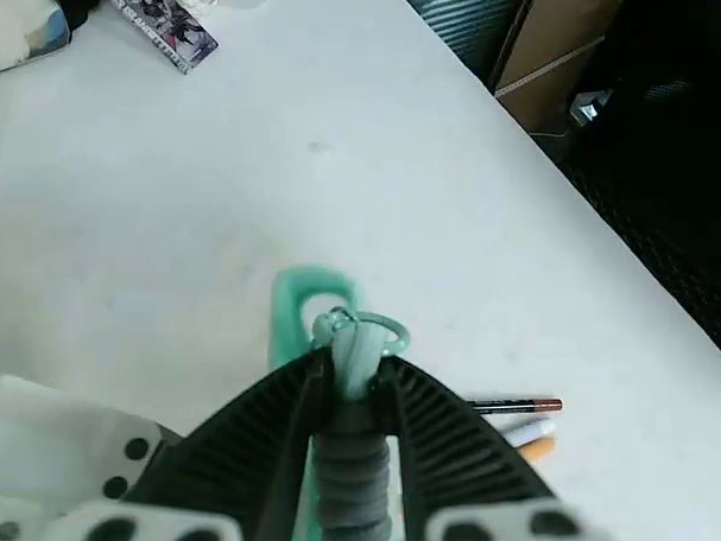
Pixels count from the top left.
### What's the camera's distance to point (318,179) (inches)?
18.1 inches

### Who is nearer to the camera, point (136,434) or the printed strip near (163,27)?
point (136,434)

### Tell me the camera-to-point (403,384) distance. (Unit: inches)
4.8 inches

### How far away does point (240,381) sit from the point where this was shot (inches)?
14.6 inches

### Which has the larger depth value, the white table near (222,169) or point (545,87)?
point (545,87)

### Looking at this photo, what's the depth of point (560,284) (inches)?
18.5 inches

